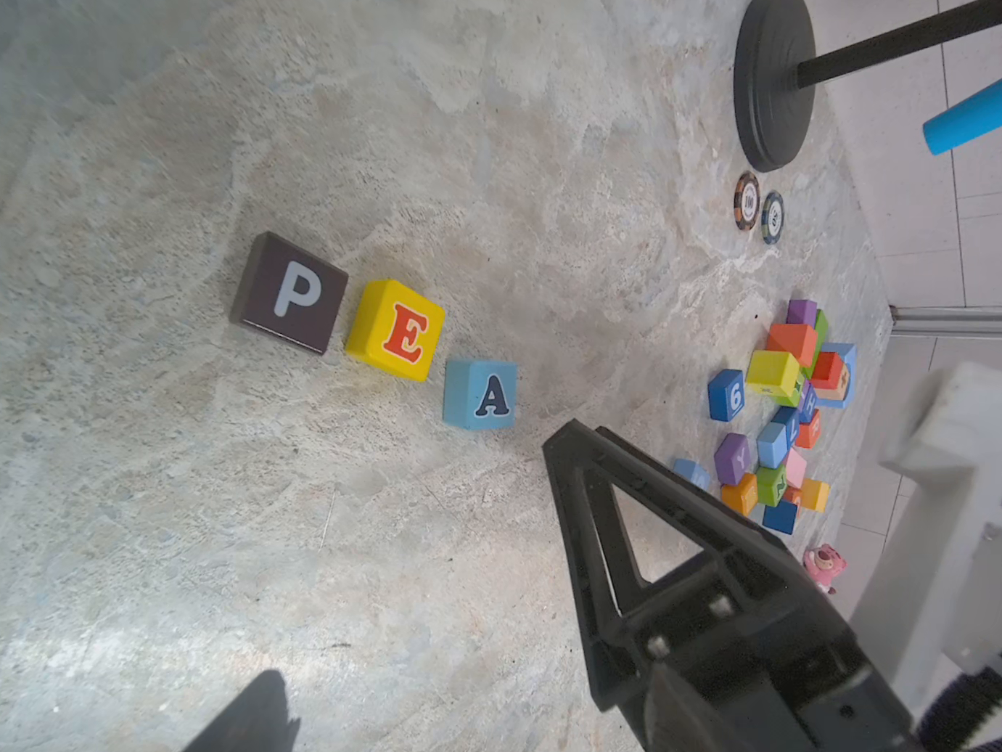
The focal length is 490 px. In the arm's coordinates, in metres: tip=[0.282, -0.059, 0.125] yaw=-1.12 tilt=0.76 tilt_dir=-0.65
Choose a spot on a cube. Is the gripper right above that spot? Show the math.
Cube: pixel (479, 387)
Where the gripper would land: (274, 517)
Offset right in the picture ≈ 0.083 m
Offset up in the picture ≈ 0.040 m
Picture right, in the arm's axes = (cos(yaw), sin(yaw)) = (cos(-1.12), sin(-1.12)) = (0.436, -0.900)
Picture up, in the arm's axes = (-sin(yaw), cos(yaw)) = (0.900, 0.436)
Move = offset right × picture right + offset up × picture up = 0.083 × (0.436, -0.900) + 0.040 × (0.900, 0.436) = (0.072, -0.057) m
Target = tip + move = (0.282, -0.059) + (0.072, -0.057) = (0.354, -0.116) m
Length of the move = √(0.072² + (-0.057)²) = 0.092 m
Lined up (within 0.02 m)? 0.092 ≥ 0.02, so no
